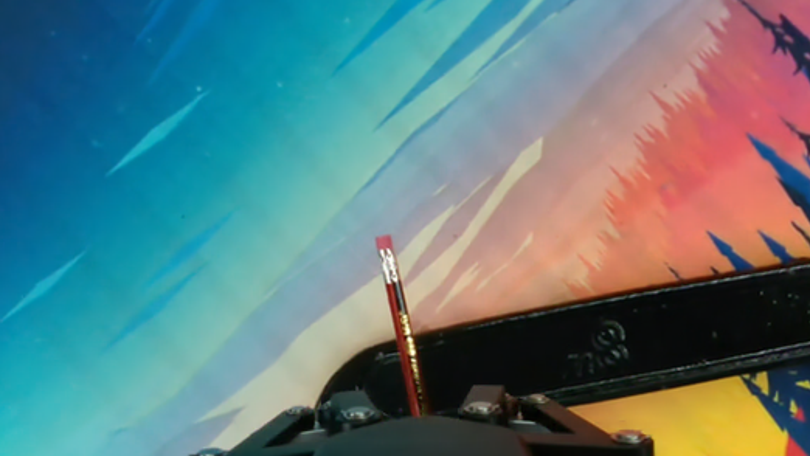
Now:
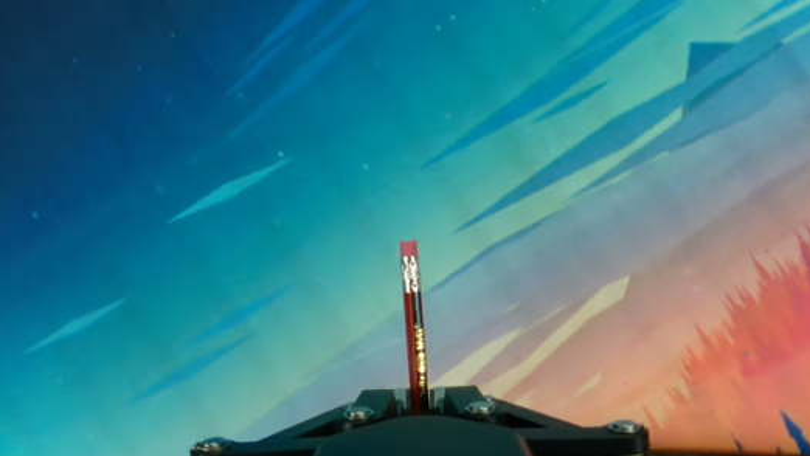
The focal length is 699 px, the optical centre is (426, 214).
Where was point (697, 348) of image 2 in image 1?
[616, 189]
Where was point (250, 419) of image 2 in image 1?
[218, 342]
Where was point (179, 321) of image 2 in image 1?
[135, 264]
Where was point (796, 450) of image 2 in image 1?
[731, 267]
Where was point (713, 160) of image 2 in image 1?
[599, 11]
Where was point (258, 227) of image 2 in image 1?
[191, 161]
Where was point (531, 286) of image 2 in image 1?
[454, 164]
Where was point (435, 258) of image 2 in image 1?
[360, 158]
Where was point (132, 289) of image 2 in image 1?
[86, 243]
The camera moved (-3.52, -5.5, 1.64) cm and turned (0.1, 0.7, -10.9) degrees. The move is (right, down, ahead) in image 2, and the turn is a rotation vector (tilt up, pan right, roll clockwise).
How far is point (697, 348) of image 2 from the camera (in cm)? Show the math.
Match in image 1: (616, 189)
Lens distortion: small
Without the rotation = (616, 189) rotated by (-0.1, -0.7, 10.9) degrees = (608, 226)
Shift in y = 226 − 348 = -122 px
Pixels from centre = 226 − 214 = 12 px
Depth = (focal length × move down − pixels from centre × move ahead) ÷ shift = (699 × (-5.5) − 12 × 1.64) ÷ (-122) = (-3844.5 − 19.68) ÷ (-122) = -3864.18 ÷ (-122) = 31.7 cm
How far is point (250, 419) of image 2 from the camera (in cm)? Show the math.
Match in image 1: (218, 342)
Lens distortion: small
Without the rotation = (218, 342) rotated by (-0.1, -0.7, 10.9) degrees = (188, 301)
Shift in y = 301 − 419 = -118 px
Pixels from centre = 301 − 214 = 87 px
Depth = (focal length × move down − pixels from centre × move ahead) ÷ shift = (699 × (-5.5) − 87 × 1.64) ÷ (-118) = (-3844.5 − 142.68) ÷ (-118) = -3987.18 ÷ (-118) = 33.8 cm
